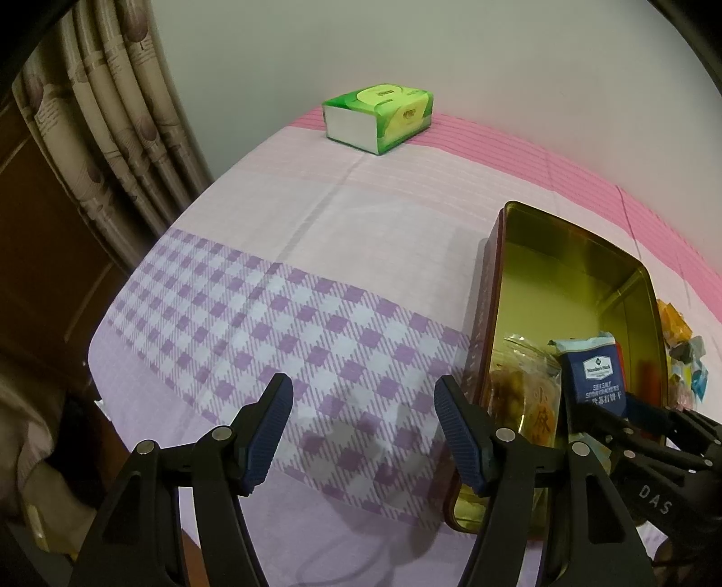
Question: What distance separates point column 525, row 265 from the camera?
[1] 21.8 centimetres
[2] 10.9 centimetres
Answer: [1] 21.8 centimetres

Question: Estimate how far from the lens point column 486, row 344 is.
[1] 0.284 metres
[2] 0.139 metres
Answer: [2] 0.139 metres

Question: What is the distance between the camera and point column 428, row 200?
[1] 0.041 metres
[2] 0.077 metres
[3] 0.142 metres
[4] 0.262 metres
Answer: [4] 0.262 metres

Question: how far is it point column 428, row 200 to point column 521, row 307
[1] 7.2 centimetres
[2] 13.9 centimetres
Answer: [2] 13.9 centimetres

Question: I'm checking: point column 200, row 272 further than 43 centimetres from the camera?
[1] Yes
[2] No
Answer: [2] No

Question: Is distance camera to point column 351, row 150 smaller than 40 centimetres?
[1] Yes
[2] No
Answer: [1] Yes

